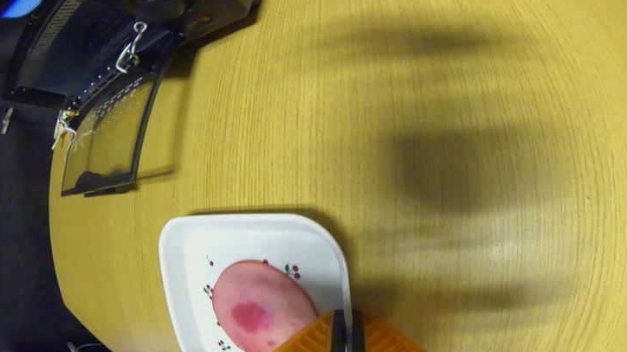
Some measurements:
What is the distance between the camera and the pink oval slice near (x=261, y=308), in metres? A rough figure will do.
0.16m
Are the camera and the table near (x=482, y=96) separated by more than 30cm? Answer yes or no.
no
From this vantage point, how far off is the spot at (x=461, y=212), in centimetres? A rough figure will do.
14cm
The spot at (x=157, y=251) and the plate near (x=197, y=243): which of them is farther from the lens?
the spot at (x=157, y=251)
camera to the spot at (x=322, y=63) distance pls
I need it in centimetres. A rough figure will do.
19cm
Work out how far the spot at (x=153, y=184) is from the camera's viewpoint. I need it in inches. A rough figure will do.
10in
